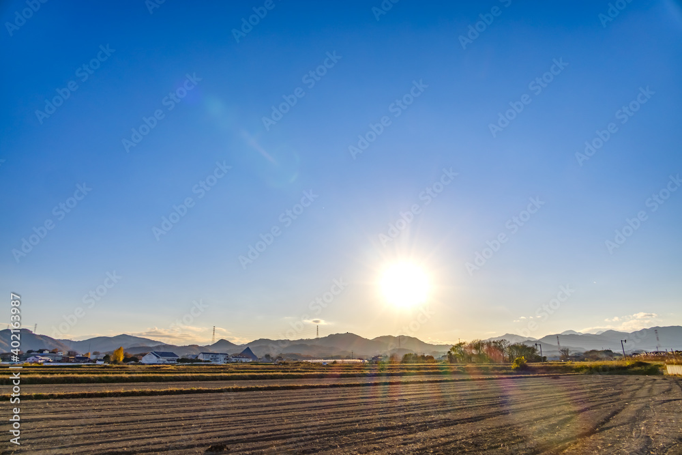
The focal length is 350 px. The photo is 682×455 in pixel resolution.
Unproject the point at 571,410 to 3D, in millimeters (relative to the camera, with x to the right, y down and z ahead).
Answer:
(14418, 11449, 22188)

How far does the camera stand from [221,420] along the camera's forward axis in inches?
677

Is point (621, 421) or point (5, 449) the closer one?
point (5, 449)

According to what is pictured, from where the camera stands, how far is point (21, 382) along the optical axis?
35.7m

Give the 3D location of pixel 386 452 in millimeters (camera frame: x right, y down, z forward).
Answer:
(1545, 7669, 12070)

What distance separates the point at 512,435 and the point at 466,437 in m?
2.14

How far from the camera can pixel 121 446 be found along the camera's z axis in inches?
478

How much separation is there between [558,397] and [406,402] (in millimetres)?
14468

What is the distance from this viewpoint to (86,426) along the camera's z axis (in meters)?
15.3

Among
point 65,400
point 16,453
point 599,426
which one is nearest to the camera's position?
point 16,453

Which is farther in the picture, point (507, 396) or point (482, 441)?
point (507, 396)

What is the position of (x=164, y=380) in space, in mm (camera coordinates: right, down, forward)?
(-21993, 19143, 44188)

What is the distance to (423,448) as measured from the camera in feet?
41.6

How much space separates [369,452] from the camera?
12055mm

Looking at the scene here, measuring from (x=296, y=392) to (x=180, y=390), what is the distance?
9971 millimetres

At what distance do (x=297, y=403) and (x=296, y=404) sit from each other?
0.42 meters

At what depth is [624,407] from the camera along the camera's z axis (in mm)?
23984

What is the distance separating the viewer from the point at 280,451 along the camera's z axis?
11969mm

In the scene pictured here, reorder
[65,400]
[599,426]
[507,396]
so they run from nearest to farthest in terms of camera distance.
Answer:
[599,426] < [65,400] < [507,396]

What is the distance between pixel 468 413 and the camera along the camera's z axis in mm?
20438

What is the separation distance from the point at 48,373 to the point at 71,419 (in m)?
44.4

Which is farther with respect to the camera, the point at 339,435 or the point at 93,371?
the point at 93,371

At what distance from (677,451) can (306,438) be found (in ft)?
45.0
